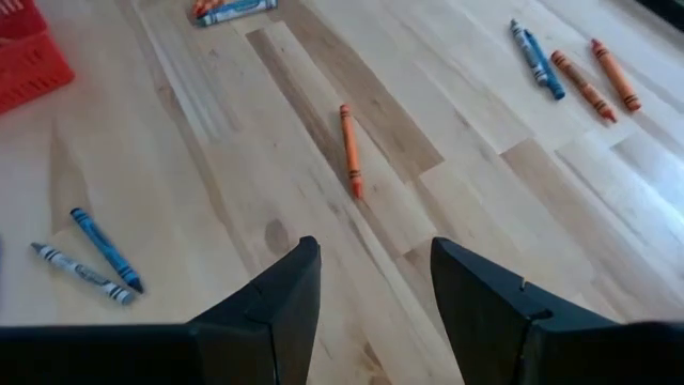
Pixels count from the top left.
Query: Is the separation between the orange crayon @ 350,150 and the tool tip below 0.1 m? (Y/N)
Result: N
